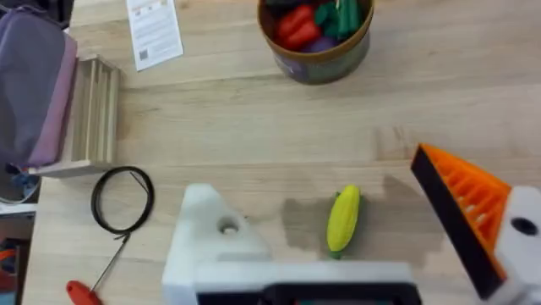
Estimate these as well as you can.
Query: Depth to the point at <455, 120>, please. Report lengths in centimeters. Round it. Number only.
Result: 40
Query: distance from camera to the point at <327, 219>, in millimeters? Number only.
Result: 407
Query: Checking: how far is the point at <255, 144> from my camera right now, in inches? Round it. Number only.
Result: 18
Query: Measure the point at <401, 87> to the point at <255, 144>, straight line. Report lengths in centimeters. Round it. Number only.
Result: 22
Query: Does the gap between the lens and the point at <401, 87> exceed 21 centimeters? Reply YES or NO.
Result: YES
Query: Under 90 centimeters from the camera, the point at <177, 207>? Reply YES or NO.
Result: YES
